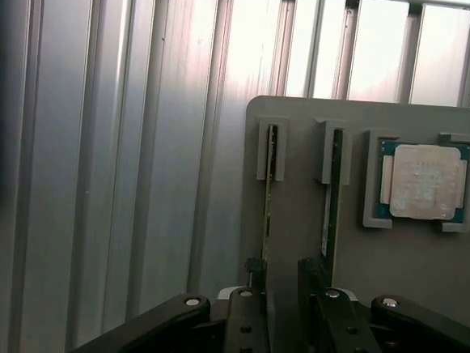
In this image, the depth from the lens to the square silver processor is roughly 0.183 metres.
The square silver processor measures 0.044 metres across.
